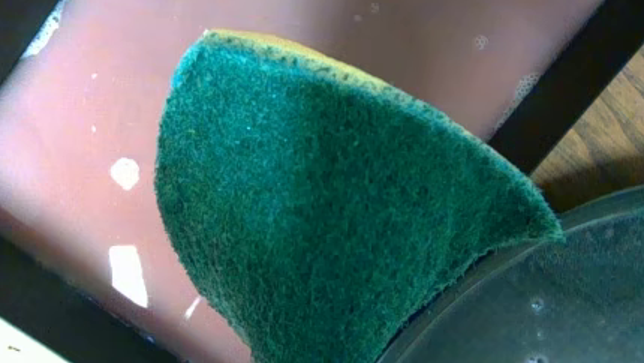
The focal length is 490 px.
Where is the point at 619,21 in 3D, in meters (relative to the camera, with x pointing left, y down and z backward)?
(-0.117, -0.062, -0.199)

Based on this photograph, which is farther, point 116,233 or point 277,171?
point 116,233

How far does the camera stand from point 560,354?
237 millimetres

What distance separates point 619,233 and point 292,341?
0.710 feet

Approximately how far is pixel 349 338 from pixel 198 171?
0.032m

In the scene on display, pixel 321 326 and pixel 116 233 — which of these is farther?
pixel 116 233

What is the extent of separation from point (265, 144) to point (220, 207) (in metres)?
0.011

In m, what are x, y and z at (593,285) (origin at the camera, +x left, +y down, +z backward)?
(-0.130, 0.050, -0.233)

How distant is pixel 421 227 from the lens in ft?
0.231

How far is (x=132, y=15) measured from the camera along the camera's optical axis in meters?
0.196

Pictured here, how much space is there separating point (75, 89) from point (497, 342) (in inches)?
8.68

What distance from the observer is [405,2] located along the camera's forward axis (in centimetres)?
20.7

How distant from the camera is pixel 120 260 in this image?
20.7cm

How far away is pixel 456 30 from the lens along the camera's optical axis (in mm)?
210

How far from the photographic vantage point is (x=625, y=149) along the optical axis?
0.229 meters

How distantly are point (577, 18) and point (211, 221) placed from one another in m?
0.205

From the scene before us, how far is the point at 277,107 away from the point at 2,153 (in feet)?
0.588

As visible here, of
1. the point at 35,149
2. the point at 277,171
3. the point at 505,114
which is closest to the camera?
the point at 277,171

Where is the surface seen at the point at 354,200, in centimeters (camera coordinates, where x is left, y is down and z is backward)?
(-0.4, 0.3, -6.8)

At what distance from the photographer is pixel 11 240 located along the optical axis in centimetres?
20.1

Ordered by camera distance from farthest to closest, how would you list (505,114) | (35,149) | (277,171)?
(505,114)
(35,149)
(277,171)

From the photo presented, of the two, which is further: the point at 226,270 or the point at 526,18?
the point at 526,18

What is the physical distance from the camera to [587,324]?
23.6cm
